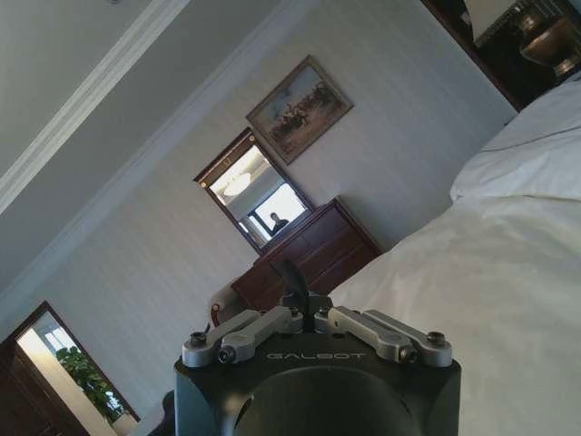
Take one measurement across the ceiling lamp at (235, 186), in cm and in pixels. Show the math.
Actual span ≈ 30.0 cm
Endpoints: (225, 194), (250, 176)
Span in pixels = sqrt((250 - 225)^2 + (194 - 176)^2) = 31 px
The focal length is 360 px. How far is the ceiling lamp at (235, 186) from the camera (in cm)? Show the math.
Distance from the camera = focal length * actual span / span in pixels = 360 * 30.0 / 31 = 348.4 cm
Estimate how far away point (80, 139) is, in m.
2.673
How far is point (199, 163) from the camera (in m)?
3.467
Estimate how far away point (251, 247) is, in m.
3.457
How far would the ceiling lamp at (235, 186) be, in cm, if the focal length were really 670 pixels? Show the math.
Distance from the camera = focal length * actual span / span in pixels = 670 * 30.0 / 31 = 648.4 cm
